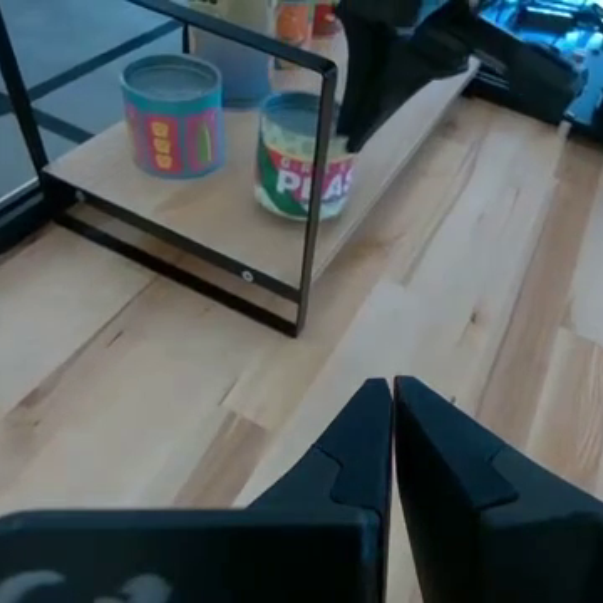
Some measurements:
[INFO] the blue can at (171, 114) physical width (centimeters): 6
